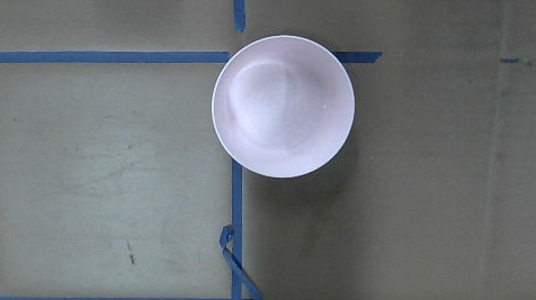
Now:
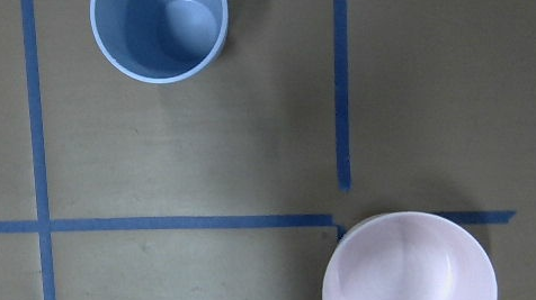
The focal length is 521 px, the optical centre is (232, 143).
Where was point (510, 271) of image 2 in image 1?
[375, 104]
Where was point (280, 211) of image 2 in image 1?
[185, 48]
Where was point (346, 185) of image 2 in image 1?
[241, 26]
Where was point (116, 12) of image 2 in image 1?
out of view
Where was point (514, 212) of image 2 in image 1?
[379, 54]
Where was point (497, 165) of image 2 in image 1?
[366, 12]
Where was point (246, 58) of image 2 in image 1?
out of view
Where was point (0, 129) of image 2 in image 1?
out of view
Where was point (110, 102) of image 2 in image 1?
out of view
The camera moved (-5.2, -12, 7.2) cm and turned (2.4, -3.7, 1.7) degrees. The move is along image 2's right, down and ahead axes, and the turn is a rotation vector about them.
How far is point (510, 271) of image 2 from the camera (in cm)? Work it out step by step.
Same point in image 1: (375, 104)
Lens distortion: small
Without the rotation = (375, 104) rotated by (-2.4, 3.7, -1.7) degrees = (411, 121)
Disparity in y = 121 - 271 = -150 px
Pixels from centre = 121 - 143 = -22 px
Depth = (focal length · move down - pixels from centre · move ahead) / disparity = (521 · (-12) - (-22) · 7.2) / (-150) = (-6252 - (-158.4)) / (-150) = -6093.6 / (-150) = 40.6 cm
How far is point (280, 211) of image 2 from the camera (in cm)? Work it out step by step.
Same point in image 1: (185, 48)
Lens distortion: small
Without the rotation = (185, 48) rotated by (-2.4, 3.7, -1.7) degrees = (217, 72)
Disparity in y = 72 - 211 = -139 px
Pixels from centre = 72 - 143 = -71 px
Depth = (focal length · move down - pixels from centre · move ahead) / disparity = (521 · (-12) - (-71) · 7.2) / (-139) = (-6252 - (-511.2)) / (-139) = -5740.8 / (-139) = 41.3 cm
